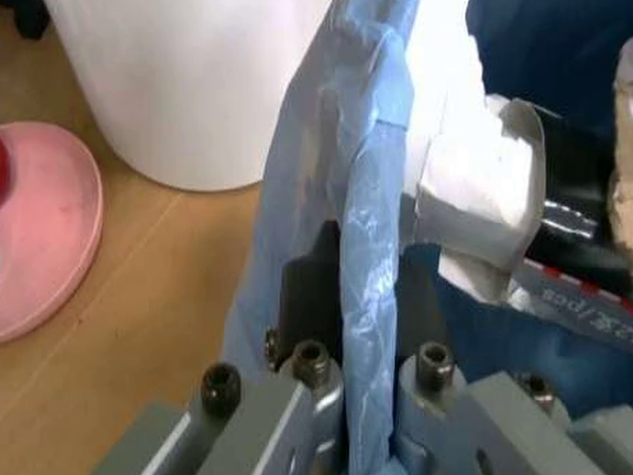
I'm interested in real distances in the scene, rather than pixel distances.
Operator: Quick check: how far is the point at column 50, row 115 from the point at column 11, row 276?
Robot: 179 mm
Operator: What margin of depth does the point at column 17, row 68 have over the point at column 147, row 35?
Robot: 206 mm
Operator: Check which of the point at column 50, row 115 and the point at column 81, row 363 is farther from the camera.
Robot: the point at column 50, row 115
Operator: Along the viewing direction, how far away is the point at column 11, row 276?
Robot: 472 mm
Operator: Let me check the distance from the point at column 81, row 363 to the point at column 151, row 378.
Robot: 74 mm
Operator: Please report the distance between the lens and the point at column 151, row 378.
Robot: 449 mm
